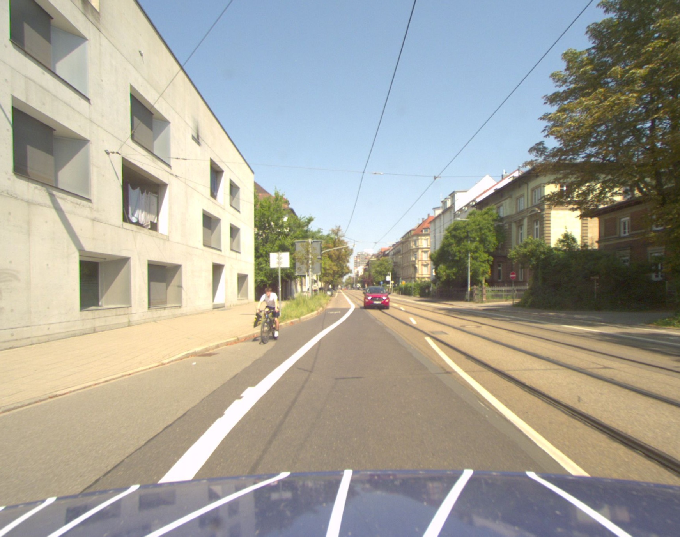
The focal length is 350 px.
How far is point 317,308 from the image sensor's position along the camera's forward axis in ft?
77.6

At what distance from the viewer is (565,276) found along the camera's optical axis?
22882 millimetres

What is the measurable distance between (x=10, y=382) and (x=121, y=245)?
25.8 ft

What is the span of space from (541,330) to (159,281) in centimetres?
1619

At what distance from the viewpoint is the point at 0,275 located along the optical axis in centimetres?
883

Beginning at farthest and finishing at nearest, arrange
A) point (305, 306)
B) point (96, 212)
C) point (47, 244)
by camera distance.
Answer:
point (305, 306) > point (96, 212) > point (47, 244)

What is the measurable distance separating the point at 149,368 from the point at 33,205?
5821mm

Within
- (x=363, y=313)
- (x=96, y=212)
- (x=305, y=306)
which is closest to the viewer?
(x=96, y=212)

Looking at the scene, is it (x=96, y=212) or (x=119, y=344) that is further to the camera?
(x=96, y=212)

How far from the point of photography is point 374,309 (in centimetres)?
2332

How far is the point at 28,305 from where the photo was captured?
31.2 feet

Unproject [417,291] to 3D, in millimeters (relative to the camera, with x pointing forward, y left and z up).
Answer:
(63697, -13981, -4274)

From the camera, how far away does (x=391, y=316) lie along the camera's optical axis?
18.2 m

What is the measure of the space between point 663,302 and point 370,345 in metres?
20.7

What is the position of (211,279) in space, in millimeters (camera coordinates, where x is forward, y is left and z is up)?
(22519, 8007, -750)

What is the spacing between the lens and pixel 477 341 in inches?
387

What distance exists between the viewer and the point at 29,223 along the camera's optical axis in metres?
9.74

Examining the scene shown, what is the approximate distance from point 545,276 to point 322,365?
2203cm

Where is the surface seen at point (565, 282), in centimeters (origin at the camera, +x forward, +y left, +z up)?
(2308, -1495, -98)

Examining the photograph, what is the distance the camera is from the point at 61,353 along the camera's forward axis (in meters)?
9.10

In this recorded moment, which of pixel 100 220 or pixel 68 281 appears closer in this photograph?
pixel 68 281

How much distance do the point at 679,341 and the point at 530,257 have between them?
16575mm

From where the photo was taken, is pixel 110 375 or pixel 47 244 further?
pixel 47 244
